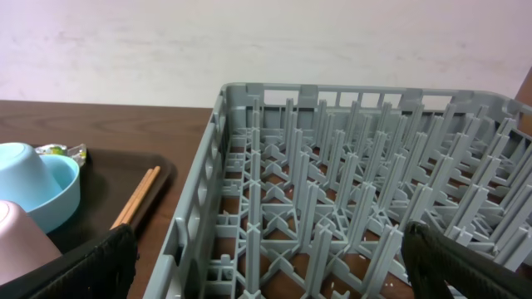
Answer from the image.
How far off is the grey rack at [346, 192] from the hand's fingertips, in cm? Leave out the unit.

24.8

How far off is the light blue cup at [39, 178] from the hand's fingertips, in cm? Leave out the unit.

30.8

